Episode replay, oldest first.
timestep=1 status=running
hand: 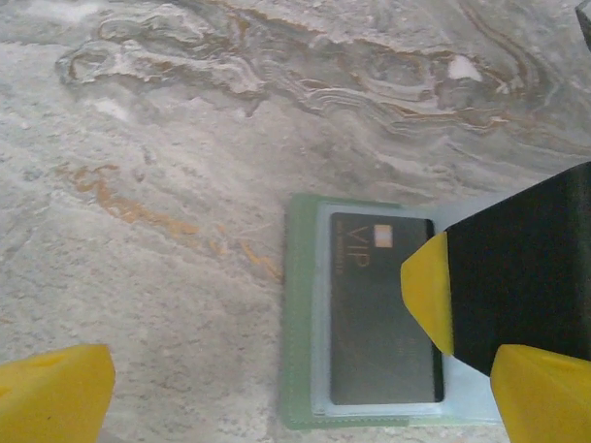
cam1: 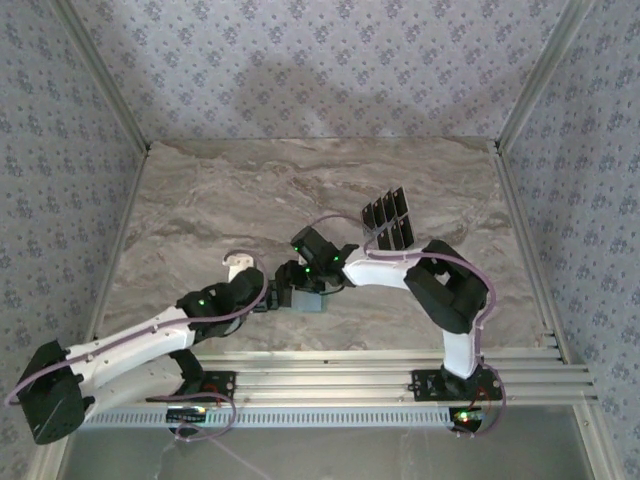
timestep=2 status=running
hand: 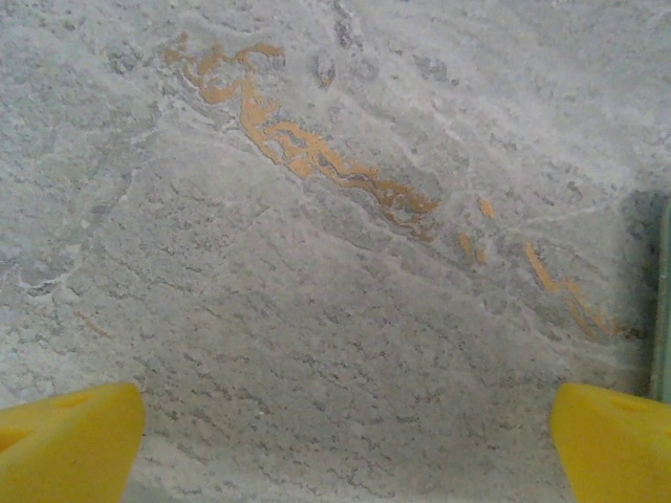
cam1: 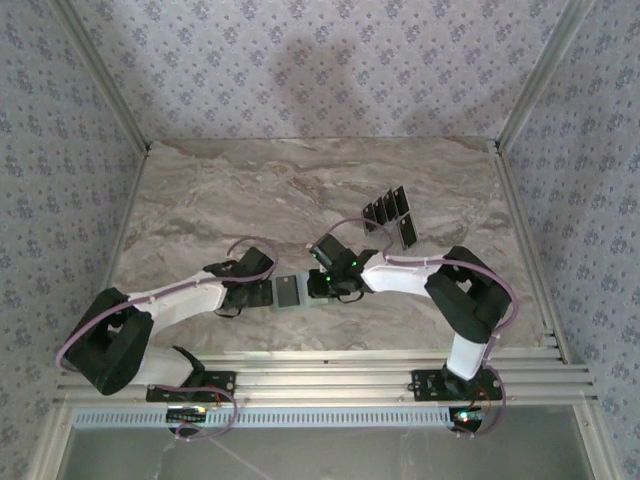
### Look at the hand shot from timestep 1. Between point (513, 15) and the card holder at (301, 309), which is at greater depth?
Point (513, 15)

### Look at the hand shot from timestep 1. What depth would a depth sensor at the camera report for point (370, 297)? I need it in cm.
About 18 cm

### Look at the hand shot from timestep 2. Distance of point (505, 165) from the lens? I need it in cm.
About 9 cm

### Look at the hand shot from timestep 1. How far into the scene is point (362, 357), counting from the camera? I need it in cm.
About 17 cm

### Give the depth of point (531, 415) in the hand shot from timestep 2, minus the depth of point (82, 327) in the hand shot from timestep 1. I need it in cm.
-7 cm

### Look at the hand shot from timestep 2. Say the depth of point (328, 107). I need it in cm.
About 9 cm

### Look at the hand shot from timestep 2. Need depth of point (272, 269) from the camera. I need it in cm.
About 10 cm

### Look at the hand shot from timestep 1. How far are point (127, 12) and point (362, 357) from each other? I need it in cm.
About 22 cm

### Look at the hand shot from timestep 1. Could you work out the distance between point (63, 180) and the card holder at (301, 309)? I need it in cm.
About 13 cm

